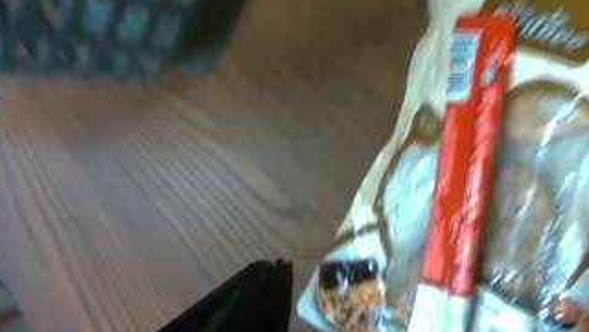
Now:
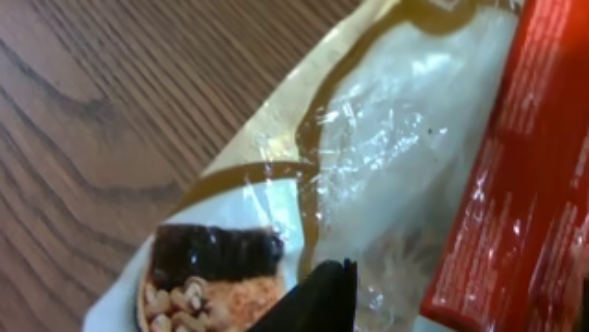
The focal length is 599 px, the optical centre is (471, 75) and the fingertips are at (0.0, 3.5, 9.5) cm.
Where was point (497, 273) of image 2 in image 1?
[442, 257]
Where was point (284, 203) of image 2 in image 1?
[374, 244]
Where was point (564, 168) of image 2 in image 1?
[459, 208]
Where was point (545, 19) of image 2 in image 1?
[447, 140]
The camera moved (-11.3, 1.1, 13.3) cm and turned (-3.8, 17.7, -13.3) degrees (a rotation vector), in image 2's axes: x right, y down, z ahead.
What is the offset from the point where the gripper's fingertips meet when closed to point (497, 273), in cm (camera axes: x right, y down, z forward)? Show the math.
Same point in image 1: (442, 257)
Lens distortion: small
Without the rotation = (442, 257) rotated by (3.8, -17.7, 13.3) degrees = (211, 192)
Shift in x = 211 - 497 = -286 px
Pixels from centre = 211 - 471 = -260 px
Depth = (focal length × move right - pixels from centre × move ahead) / shift = (599 × (-11.3) - (-260) × 13.3) / (-286) = (-6768.7 - (-3458)) / (-286) = -3310.7 / (-286) = 11.6 cm
Right of the camera = (x - centre x) × depth / focal length = (497 - 471) × 11.6 / 599 = 0.5 cm
Down from the camera = (y - centre y) × depth / focal length = (273 - 75) × 11.6 / 599 = 3.8 cm
Offset = (right, down, depth) - fingertips = (0.5, 3.8, 11.6) - (0.0, 3.5, 9.5) = (0.5, 0.3, 2.1) cm
Would the fingertips close on that exact spot? no
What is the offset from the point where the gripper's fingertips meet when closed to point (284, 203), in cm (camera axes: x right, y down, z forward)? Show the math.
Same point in image 1: (374, 244)
Lens distortion: small
Without the rotation = (374, 244) rotated by (3.8, -17.7, 13.3) degrees = (135, 167)
Shift in x = 135 - 284 = -149 px
Pixels from centre = 135 - 471 = -336 px
Depth = (focal length × move right - pixels from centre × move ahead) / shift = (599 × (-11.3) - (-336) × 13.3) / (-149) = (-6768.7 - (-4468.8)) / (-149) = -2299.9 / (-149) = 15.4 cm
Right of the camera = (x - centre x) × depth / focal length = (284 - 471) × 15.4 / 599 = -4.8 cm
Down from the camera = (y - centre y) × depth / focal length = (203 - 75) × 15.4 / 599 = 3.3 cm
Offset = (right, down, depth) - fingertips = (-4.8, 3.3, 15.4) - (0.0, 3.5, 9.5) = (-4.8, -0.2, 5.9) cm
Would the fingertips close on that exact spot? no
